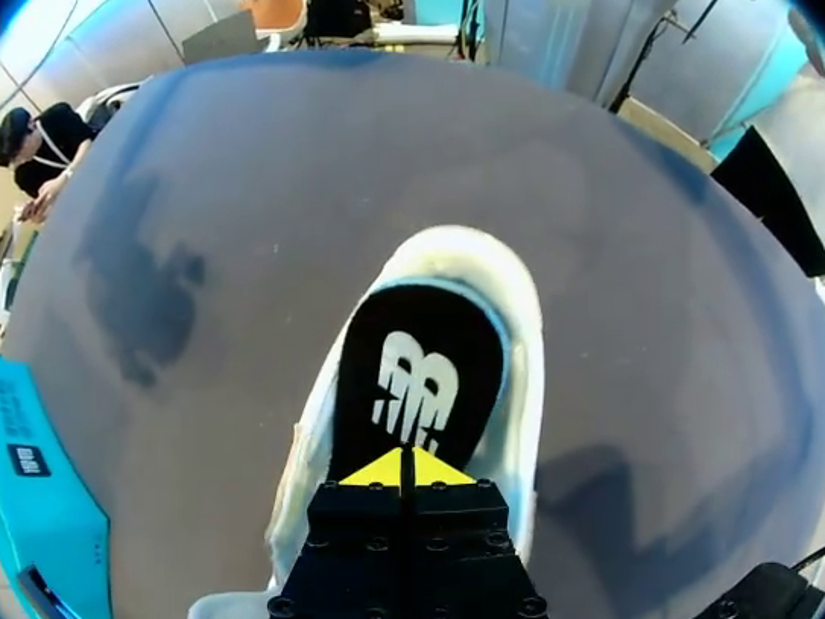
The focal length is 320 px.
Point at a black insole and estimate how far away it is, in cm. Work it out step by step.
Position in the image: (420, 376)
Endpoints: (338, 378), (498, 392)
Apparent size = √((498 − 338)² + (392 − 378)²) = 161 px
True size ≈ 5.7 cm
Distance = focal length × true size / apparent size = 320 × 5.7 / 161 = 11.3 cm
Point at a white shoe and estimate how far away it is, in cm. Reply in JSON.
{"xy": [461, 254], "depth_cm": 9.0}
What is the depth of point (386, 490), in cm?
8.0
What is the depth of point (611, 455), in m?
0.174
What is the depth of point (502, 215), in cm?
22.4
